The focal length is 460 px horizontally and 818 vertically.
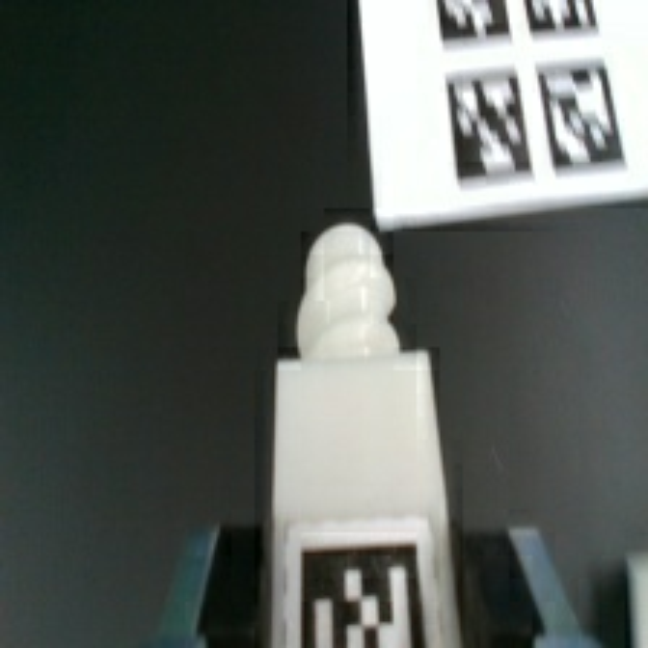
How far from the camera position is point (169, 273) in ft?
0.872

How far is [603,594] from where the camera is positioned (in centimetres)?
23.5

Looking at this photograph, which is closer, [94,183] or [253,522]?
[253,522]

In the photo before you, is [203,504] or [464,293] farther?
[464,293]

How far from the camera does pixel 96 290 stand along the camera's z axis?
0.262 metres

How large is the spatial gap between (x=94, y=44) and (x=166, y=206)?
8.8 centimetres

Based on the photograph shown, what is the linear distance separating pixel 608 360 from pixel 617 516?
1.97 inches

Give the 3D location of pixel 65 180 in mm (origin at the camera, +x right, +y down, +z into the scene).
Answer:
(-159, -47, 277)

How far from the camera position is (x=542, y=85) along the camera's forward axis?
30.3 centimetres

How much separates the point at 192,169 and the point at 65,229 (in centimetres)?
7.6

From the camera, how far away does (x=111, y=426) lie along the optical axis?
0.246 metres

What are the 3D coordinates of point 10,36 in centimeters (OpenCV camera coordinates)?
(-21.0, -10.5, 30.0)

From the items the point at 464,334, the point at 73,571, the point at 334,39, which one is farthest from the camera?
the point at 334,39

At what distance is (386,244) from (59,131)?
20.6 cm

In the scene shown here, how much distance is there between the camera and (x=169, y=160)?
28.2 centimetres

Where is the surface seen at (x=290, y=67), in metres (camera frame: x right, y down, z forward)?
(-0.025, -0.093, 0.300)

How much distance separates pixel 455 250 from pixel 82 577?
0.741ft

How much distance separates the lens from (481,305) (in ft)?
0.881

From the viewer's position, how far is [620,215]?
284 millimetres

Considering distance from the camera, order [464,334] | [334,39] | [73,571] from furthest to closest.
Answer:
[334,39], [464,334], [73,571]

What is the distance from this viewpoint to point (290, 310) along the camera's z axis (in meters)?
0.263

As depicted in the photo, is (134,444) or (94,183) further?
(94,183)

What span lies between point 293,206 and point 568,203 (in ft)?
0.558
